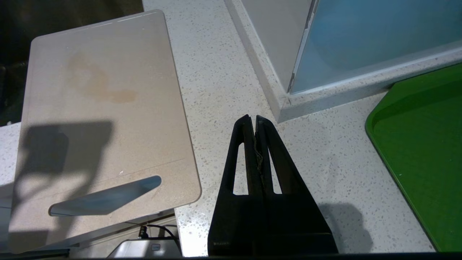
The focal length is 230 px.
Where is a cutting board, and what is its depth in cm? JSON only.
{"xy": [104, 108], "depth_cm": 39.7}
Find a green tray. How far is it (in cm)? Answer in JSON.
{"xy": [422, 144], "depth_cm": 34.2}
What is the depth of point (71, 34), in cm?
47.1
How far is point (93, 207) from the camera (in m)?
0.33
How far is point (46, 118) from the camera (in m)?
0.39
